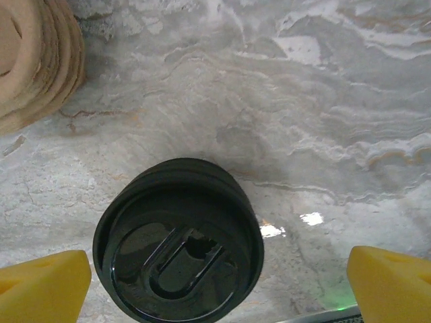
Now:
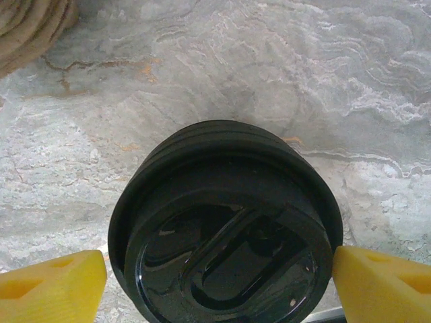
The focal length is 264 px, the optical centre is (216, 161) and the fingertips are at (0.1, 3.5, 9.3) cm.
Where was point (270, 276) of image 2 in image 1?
[204, 272]
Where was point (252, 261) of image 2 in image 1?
[190, 262]
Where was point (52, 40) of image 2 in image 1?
[64, 101]
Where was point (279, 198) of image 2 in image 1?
[202, 216]
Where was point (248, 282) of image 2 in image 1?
[188, 278]
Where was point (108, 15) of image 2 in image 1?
[107, 78]
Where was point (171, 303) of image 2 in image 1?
[135, 292]
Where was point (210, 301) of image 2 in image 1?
[163, 292]
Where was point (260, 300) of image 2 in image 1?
[199, 293]
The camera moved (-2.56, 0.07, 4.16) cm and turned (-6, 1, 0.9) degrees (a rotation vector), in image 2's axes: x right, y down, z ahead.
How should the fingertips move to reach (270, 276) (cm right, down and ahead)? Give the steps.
Same point in image 1: (204, 272)
Lens distortion: small
With the camera's turn undone = (204, 272) rotated by (6, -1, -0.9) degrees = (201, 241)
Parallax in x = 201 - 270 = -69 px
Pixels from centre = 201 - 216 = -15 px
Depth = (focal length * move right - pixels from centre * move ahead) / parallax = (264 * (-2.56) - (-15) * 4.16) / (-69) = (-675.84 - (-62.4)) / (-69) = -613.44 / (-69) = 8.9 cm
Right of the camera = (x - centre x) * depth / focal length = (270 - 216) * 8.9 / 264 = 1.8 cm
Down from the camera = (y - centre y) * depth / focal length = (276 - 161) * 8.9 / 264 = 3.9 cm
Offset = (right, down, depth) - fingertips = (1.8, 3.9, 8.9) - (0.1, 3.5, 9.3) = (1.7, 0.4, -0.4) cm
Between the fingers? yes
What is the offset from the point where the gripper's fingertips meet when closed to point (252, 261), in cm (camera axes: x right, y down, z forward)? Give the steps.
Same point in image 1: (190, 262)
Lens distortion: small
With the camera's turn undone = (190, 262) rotated by (6, -1, -0.9) degrees = (188, 232)
Parallax in x = 188 - 252 = -64 px
Pixels from centre = 188 - 216 = -28 px
Depth = (focal length * move right - pixels from centre * move ahead) / parallax = (264 * (-2.56) - (-28) * 4.16) / (-64) = (-675.84 - (-116.48)) / (-64) = -559.36 / (-64) = 8.7 cm
Right of the camera = (x - centre x) * depth / focal length = (252 - 216) * 8.7 / 264 = 1.2 cm
Down from the camera = (y - centre y) * depth / focal length = (261 - 161) * 8.7 / 264 = 3.3 cm
Offset = (right, down, depth) - fingertips = (1.2, 3.3, 8.7) - (0.1, 3.5, 9.3) = (1.1, -0.2, -0.6) cm
Between the fingers? yes
